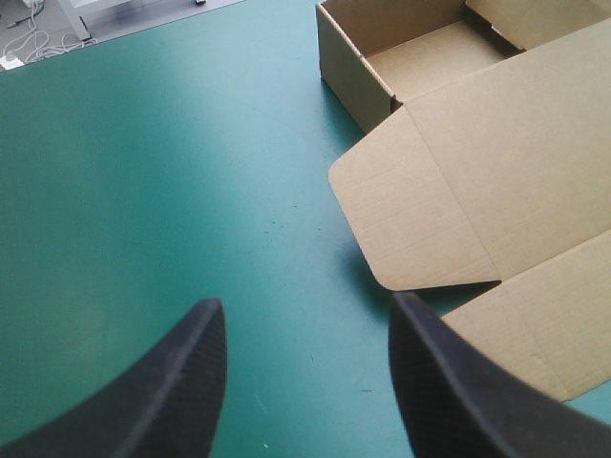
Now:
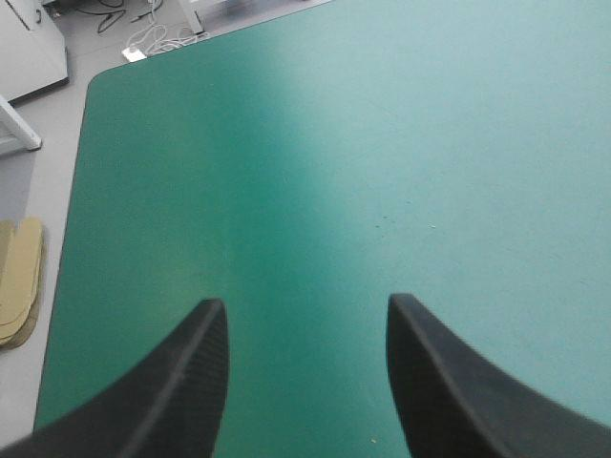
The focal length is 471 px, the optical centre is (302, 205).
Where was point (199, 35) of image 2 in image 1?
[85, 42]
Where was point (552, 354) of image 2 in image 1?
hidden
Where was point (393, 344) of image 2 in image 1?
on the gripper
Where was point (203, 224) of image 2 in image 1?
[84, 243]
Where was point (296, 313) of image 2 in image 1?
hidden
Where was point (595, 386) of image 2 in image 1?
hidden
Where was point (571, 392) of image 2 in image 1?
hidden
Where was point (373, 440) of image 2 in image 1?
[267, 444]
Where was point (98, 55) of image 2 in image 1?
out of view
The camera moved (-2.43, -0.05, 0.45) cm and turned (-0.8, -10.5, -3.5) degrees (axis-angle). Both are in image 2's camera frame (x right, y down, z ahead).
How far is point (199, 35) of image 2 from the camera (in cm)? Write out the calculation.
In image 1: (85, 42)
Lens distortion: small
Without the rotation = (85, 42) rotated by (0.8, 10.5, 3.5) degrees = (191, 35)
Shift in x = 191 - 199 = -8 px, too small to triangulate
Depth ≈ 221.0 cm
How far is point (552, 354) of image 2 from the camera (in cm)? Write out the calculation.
In image 1: hidden, so can't triangulate
Depth ≈ 36.2 cm
